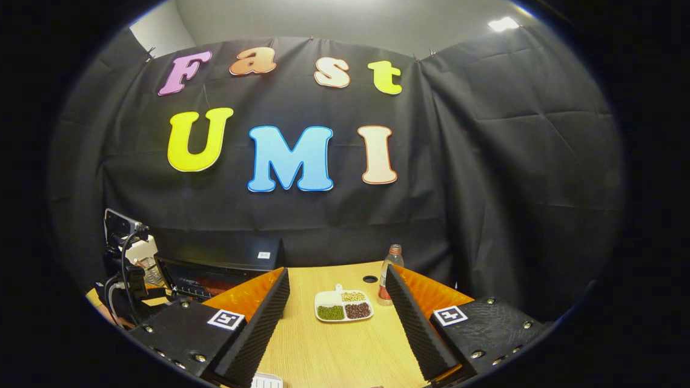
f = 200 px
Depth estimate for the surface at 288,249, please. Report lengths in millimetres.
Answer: 716
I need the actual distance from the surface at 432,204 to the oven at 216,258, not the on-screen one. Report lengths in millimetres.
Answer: 899
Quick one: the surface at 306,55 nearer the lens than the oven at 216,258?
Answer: No.
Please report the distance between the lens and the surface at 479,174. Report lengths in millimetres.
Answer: 731
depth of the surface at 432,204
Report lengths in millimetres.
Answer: 879
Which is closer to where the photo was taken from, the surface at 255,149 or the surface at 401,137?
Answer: surface at 255,149
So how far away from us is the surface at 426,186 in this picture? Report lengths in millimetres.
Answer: 873
